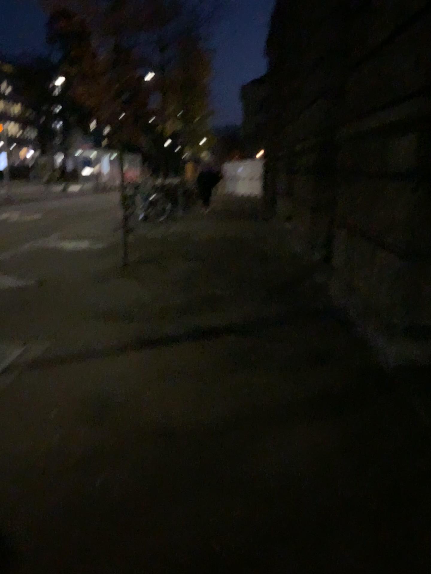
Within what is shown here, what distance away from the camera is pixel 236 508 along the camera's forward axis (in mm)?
1923

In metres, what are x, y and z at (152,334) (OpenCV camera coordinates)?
(-0.51, 0.44, 3.97)

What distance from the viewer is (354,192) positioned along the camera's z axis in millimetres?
4531

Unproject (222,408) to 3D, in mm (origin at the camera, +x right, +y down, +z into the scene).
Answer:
(43, 727, 2742)

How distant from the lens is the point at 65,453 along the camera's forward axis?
2285 millimetres

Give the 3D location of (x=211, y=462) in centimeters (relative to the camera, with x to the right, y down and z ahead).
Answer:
(-2, 84, 223)

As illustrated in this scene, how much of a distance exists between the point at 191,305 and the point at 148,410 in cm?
216

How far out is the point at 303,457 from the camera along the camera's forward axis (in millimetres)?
2283

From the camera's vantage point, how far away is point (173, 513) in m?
1.89

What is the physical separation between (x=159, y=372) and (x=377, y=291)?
1.78 m

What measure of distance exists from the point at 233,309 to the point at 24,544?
314 centimetres

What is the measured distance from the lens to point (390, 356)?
11.2ft

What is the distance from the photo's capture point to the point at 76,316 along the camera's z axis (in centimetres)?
445

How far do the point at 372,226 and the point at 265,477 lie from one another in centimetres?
245

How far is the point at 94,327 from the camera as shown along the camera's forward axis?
13.6ft

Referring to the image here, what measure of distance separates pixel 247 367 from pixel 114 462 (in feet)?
4.33

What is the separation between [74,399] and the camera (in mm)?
2830
